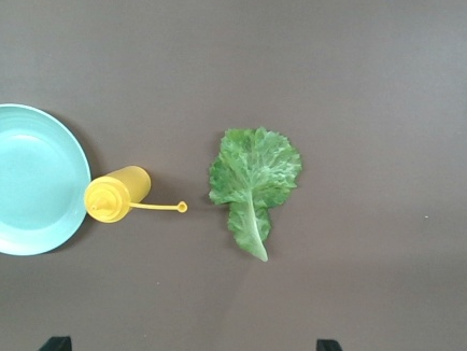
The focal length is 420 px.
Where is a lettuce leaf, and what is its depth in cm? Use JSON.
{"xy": [255, 169], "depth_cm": 54.1}
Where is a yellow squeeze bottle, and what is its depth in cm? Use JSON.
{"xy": [116, 193], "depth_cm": 41.4}
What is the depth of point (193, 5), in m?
0.522
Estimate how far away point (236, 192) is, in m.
0.545
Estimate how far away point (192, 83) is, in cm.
53.9
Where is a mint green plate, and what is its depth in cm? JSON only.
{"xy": [15, 177], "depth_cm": 55.8}
